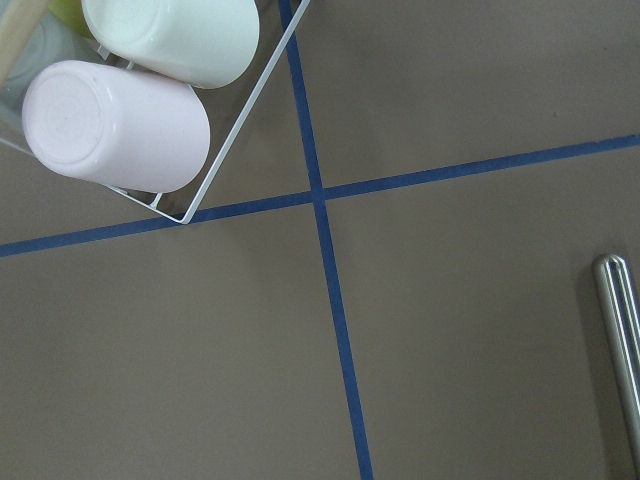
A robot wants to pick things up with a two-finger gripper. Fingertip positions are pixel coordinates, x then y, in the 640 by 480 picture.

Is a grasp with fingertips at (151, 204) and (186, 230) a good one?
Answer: No

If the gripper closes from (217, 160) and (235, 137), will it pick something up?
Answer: No

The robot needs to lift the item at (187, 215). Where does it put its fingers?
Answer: [[213, 142], [239, 155]]

